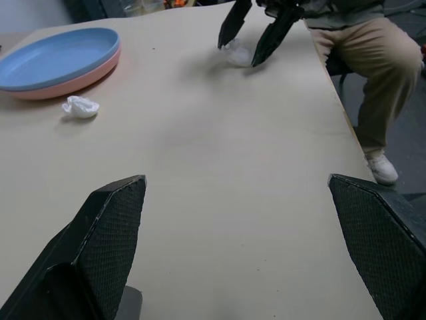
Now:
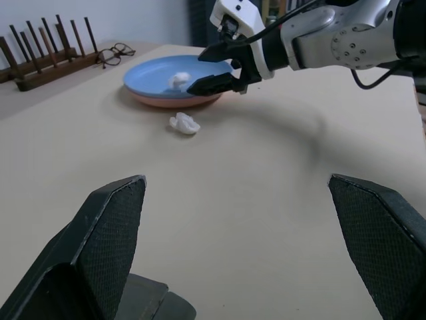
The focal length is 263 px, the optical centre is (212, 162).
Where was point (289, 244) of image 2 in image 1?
[222, 190]
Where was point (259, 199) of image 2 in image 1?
[181, 157]
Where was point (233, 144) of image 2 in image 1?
[140, 112]
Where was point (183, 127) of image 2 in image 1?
[79, 111]
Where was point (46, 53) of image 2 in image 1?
out of view
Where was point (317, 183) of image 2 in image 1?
[235, 122]
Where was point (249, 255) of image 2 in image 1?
[185, 217]
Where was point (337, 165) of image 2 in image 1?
[250, 99]
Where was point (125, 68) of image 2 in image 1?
out of view
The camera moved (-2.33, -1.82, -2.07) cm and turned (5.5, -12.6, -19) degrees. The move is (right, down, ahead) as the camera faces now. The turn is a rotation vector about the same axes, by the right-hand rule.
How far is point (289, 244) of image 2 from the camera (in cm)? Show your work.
Match in image 1: (222, 190)
Lens distortion: small
Without the rotation = (222, 190) rotated by (-5.5, 12.6, 19) degrees = (266, 228)
Disparity in x = 266 - 289 = -23 px
Pixels from centre = 266 - 212 = 54 px
Depth = (focal length * move right - pixels from centre * move ahead) / disparity = (263 * (-2.33) - 54 * (-2.07)) / (-23) = (-612.79 - (-111.78)) / (-23) = -501.01 / (-23) = 21.8 cm
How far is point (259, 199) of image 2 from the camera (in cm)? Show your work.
Match in image 1: (181, 157)
Lens distortion: small
Without the rotation = (181, 157) rotated by (-5.5, 12.6, 19) degrees = (237, 182)
Disparity in x = 237 - 259 = -22 px
Pixels from centre = 237 - 212 = 25 px
Depth = (focal length * move right - pixels from centre * move ahead) / disparity = (263 * (-2.33) - 25 * (-2.07)) / (-22) = (-612.79 - (-51.75)) / (-22) = -561.04 / (-22) = 25.5 cm
